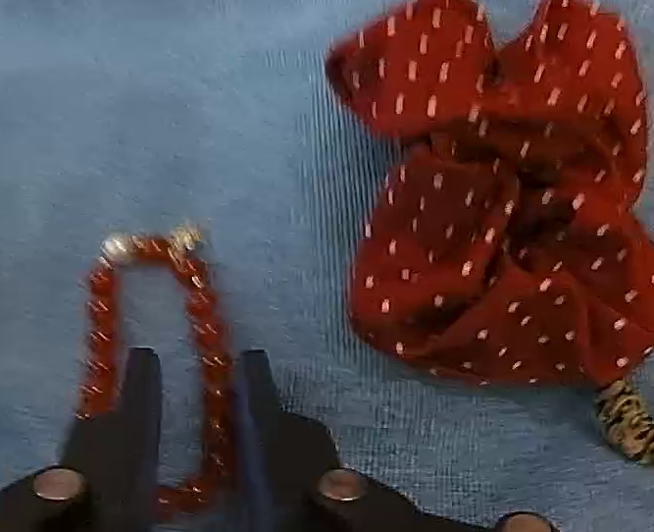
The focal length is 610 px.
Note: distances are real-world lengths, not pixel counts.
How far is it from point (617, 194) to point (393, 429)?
69mm

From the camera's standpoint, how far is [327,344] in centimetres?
13.1

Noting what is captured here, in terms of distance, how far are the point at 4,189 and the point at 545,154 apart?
0.14 metres

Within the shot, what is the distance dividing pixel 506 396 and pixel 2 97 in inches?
6.52

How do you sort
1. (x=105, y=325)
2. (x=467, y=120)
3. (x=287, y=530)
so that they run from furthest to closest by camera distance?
(x=105, y=325), (x=467, y=120), (x=287, y=530)

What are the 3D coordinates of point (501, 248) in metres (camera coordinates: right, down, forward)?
(0.034, -0.003, 0.112)

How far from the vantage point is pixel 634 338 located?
110 mm

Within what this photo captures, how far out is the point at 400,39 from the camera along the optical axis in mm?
115

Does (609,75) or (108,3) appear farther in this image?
(108,3)

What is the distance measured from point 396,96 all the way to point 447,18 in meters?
0.02

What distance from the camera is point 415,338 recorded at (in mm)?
117

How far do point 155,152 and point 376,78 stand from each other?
66 mm

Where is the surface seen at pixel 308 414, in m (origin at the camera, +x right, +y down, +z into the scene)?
(-0.003, 0.032, 0.126)

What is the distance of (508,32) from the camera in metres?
0.16

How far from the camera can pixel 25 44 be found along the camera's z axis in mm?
171

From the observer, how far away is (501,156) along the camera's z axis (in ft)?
0.37

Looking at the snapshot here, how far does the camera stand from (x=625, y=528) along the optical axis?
11.1cm

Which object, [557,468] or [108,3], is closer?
[557,468]

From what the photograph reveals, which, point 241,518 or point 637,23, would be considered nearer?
point 241,518

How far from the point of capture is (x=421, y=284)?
0.378 feet

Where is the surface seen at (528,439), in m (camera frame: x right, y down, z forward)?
(0.045, 0.037, 0.122)

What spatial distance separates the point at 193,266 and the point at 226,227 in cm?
1.2

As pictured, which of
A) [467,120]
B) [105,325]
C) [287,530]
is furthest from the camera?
[105,325]
